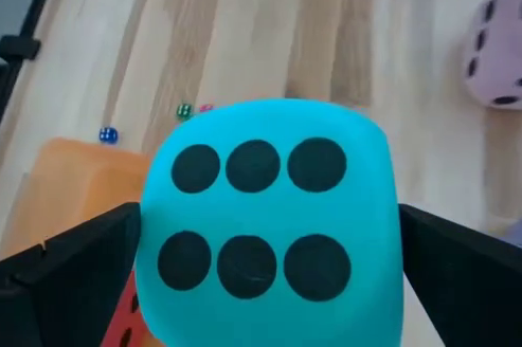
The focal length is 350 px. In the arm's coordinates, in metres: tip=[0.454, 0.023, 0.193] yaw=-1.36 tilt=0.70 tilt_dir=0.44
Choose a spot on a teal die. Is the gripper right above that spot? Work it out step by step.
Teal die: at (270, 271)
Where the gripper would land: (268, 217)
Offset right in the image ≈ 0.002 m
Offset up in the image ≈ -0.017 m
Image right, in the arm's axes = (cos(yaw), sin(yaw)) = (cos(-1.36), sin(-1.36)) = (0.209, -0.978)
Image up, in the arm's axes = (-sin(yaw), cos(yaw)) = (0.978, 0.209)
Move = offset right × image right + offset up × image up = 0.002 × (0.209, -0.978) + (-0.017) × (0.978, 0.209) = (-0.016, -0.006) m
Goal = tip + move = (0.454, 0.023) + (-0.016, -0.006) = (0.438, 0.017) m
Distance to move = √((-0.016)² + (-0.006)²) = 0.017 m
Lined up (within 0.02 m)? 0.017 < 0.02, so yes
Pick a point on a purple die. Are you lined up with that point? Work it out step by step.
Purple die: at (108, 131)
Where the gripper would land: (268, 217)
Offset right in the image ≈ -0.180 m
Offset up in the image ≈ 0.120 m
Image right, in the arm's axes = (cos(yaw), sin(yaw)) = (cos(-1.36), sin(-1.36)) = (0.209, -0.978)
Image up, in the arm's axes = (-sin(yaw), cos(yaw)) = (0.978, 0.209)
Move = offset right × image right + offset up × image up = -0.180 × (0.209, -0.978) + 0.120 × (0.978, 0.209) = (0.080, 0.201) m
Goal = tip + move = (0.454, 0.023) + (0.080, 0.201) = (0.534, 0.224) m
Distance to move = √(0.080² + 0.201²) = 0.216 m
Lined up (within 0.02 m)? 0.216 ≥ 0.02, so no
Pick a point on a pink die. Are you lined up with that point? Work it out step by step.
Pink die: at (517, 66)
Where the gripper would land: (268, 217)
Offset right in the image ≈ 0.164 m
Offset up in the image ≈ 0.120 m
Image right, in the arm's axes = (cos(yaw), sin(yaw)) = (cos(-1.36), sin(-1.36)) = (0.209, -0.978)
Image up, in the arm's axes = (-sin(yaw), cos(yaw)) = (0.978, 0.209)
Move = offset right × image right + offset up × image up = 0.164 × (0.209, -0.978) + 0.120 × (0.978, 0.209) = (0.152, -0.135) m
Goal = tip + move = (0.454, 0.023) + (0.152, -0.135) = (0.606, -0.112) m
Distance to move = √(0.152² + (-0.135)²) = 0.203 m
Lined up (within 0.02 m)? 0.203 ≥ 0.02, so no
